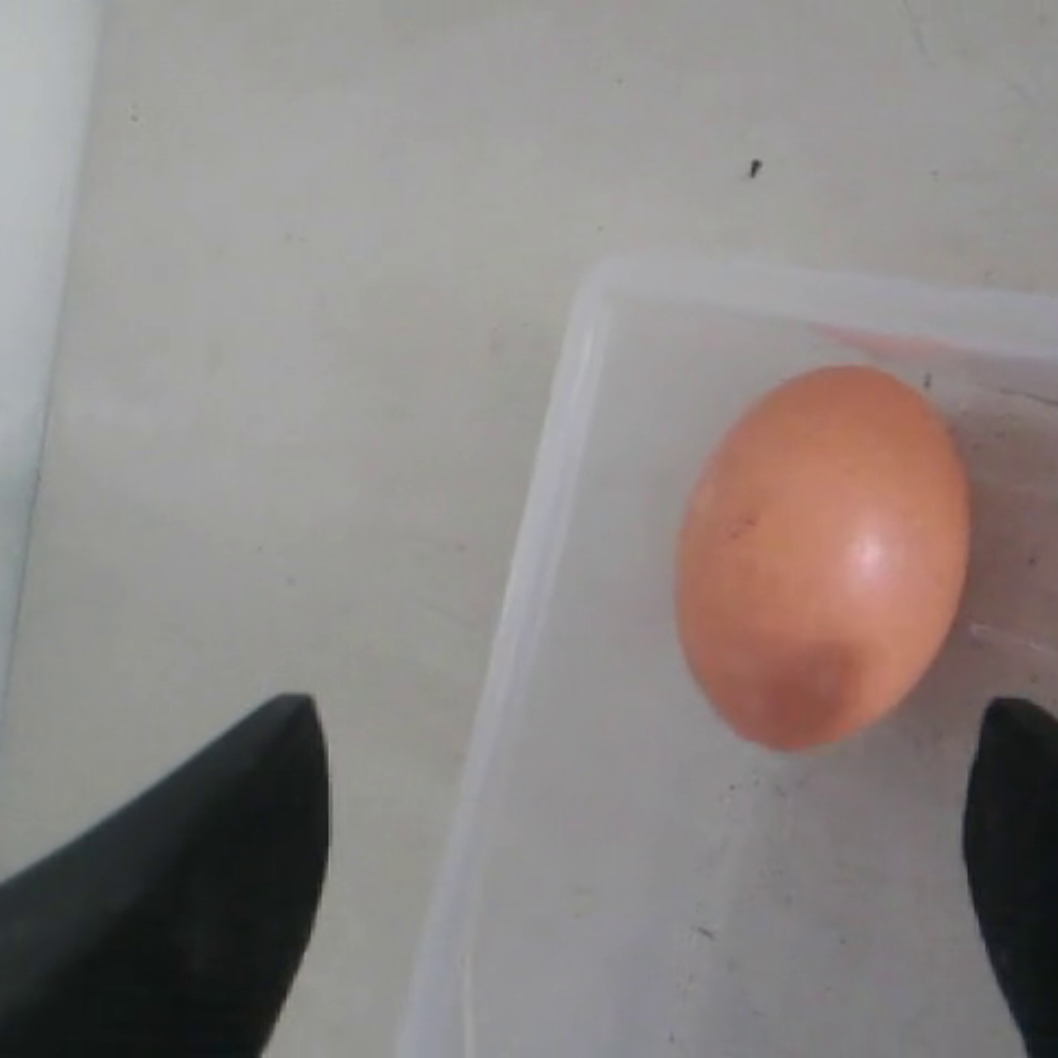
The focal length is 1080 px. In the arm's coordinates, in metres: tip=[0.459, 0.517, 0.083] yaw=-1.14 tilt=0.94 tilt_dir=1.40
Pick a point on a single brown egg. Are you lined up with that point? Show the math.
Single brown egg: at (823, 554)
Where the gripper would land, going straight down: (869, 750)
Error right in the picture ≈ 0.003 m
Error up in the picture ≈ 0.025 m
Picture right, in the arm's axes = (cos(yaw), sin(yaw)) = (cos(-1.14), sin(-1.14)) = (0.418, -0.909)
Picture up, in the arm's axes = (-sin(yaw), cos(yaw)) = (0.909, 0.418)
Move = error right × picture right + error up × picture up = 0.003 × (0.418, -0.909) + 0.025 × (0.909, 0.418) = (0.024, 0.008) m
Target = tip + move = (0.459, 0.517) + (0.024, 0.008) = (0.483, 0.525) m
Distance to move = √(0.024² + 0.008²) = 0.025 m
Lined up (within 0.02 m)? 0.025 ≥ 0.02, so no
